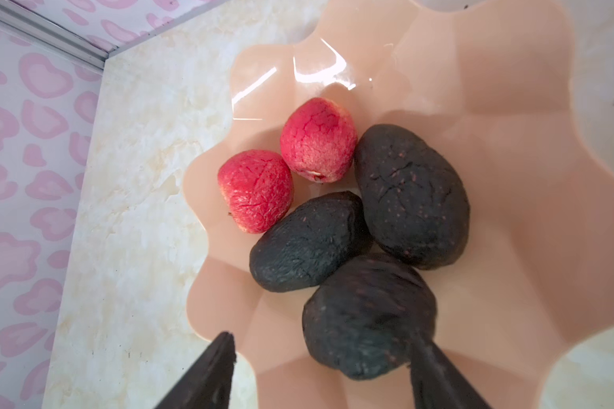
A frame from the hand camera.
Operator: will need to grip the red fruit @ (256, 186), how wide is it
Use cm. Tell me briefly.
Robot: Measured across, the red fruit @ (256, 186) comes to 4.6 cm.
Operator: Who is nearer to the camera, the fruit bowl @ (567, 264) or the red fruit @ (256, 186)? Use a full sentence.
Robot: The fruit bowl @ (567, 264) and the red fruit @ (256, 186) differ in depth, and the closer of them is the fruit bowl.
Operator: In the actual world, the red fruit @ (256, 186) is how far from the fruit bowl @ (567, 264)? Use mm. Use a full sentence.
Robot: A straight line from the red fruit @ (256, 186) to the fruit bowl @ (567, 264) would be 159 mm long.
